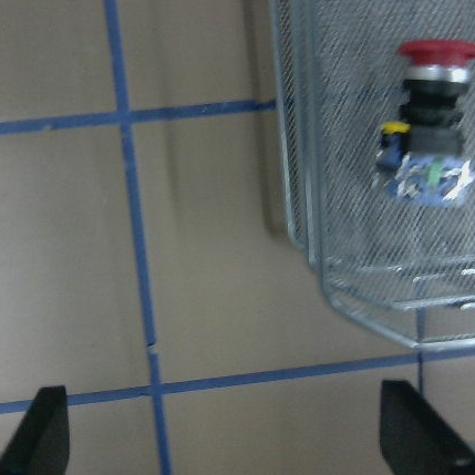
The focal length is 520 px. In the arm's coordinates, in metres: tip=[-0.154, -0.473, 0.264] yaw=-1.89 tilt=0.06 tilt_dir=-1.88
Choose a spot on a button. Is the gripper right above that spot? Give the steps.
Button: pixel (433, 110)
Going straight down, the gripper lands at: (177, 242)
Gap right in the image ≈ 0.179 m
Gap up in the image ≈ 0.101 m
Image right, in the arm's axes = (cos(yaw), sin(yaw)) = (cos(-1.89), sin(-1.89)) = (-0.314, -0.949)
Image up, in the arm's axes = (-sin(yaw), cos(yaw)) = (0.949, -0.314)
Move = gap right × image right + gap up × image up = 0.179 × (-0.314, -0.949) + 0.101 × (0.949, -0.314) = (0.040, -0.202) m
New position = tip + move = (-0.154, -0.473) + (0.040, -0.202) = (-0.114, -0.675) m
Distance to move = √(0.040² + (-0.202)²) = 0.206 m
Lined up (within 0.02 m)? 0.206 ≥ 0.02, so no
